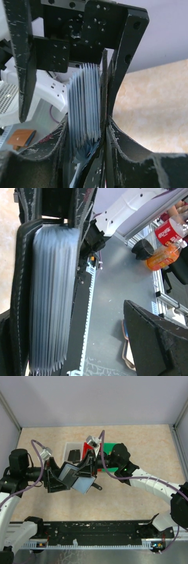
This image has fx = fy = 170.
the point at (5, 283) z distance from camera: 41.8 centimeters
the point at (83, 279) z distance from camera: 59.9 centimeters
the point at (160, 244) z distance from camera: 86.8 centimeters
the card holder near (53, 305) z distance from camera: 8.7 centimeters
the point at (96, 250) z distance from camera: 58.7 centimeters
the point at (59, 288) z distance from camera: 8.4 centimeters
